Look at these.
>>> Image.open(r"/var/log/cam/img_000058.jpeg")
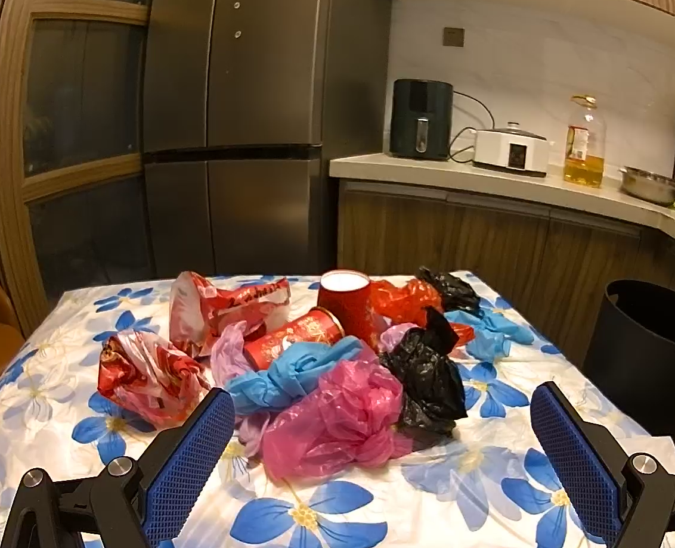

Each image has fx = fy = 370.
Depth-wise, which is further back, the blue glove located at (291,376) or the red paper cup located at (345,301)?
The red paper cup
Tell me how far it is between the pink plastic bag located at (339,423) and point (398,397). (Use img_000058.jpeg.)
4.8 centimeters
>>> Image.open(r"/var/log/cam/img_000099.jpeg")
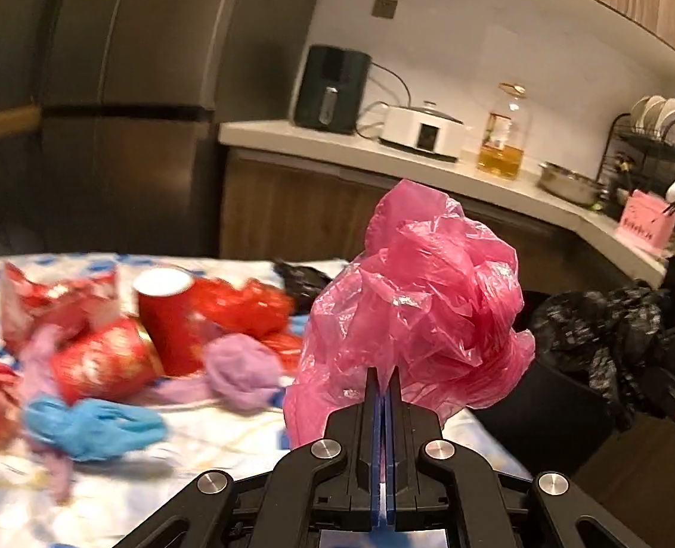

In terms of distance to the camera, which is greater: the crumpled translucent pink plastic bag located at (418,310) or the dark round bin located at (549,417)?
The dark round bin
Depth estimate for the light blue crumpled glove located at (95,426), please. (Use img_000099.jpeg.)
18.2 centimeters
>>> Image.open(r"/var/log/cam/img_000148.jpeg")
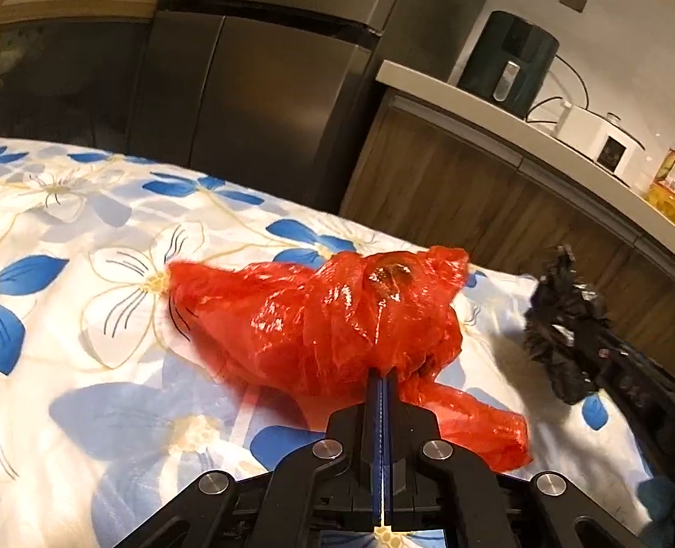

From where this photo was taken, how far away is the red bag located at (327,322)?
12.6 centimeters
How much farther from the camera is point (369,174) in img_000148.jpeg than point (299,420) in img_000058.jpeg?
53.7 centimeters
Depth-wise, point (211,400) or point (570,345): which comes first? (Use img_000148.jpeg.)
Point (211,400)
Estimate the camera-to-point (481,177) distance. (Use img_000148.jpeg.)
66.6 centimeters
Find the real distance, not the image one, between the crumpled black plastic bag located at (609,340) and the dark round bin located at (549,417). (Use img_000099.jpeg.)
17.7 centimeters
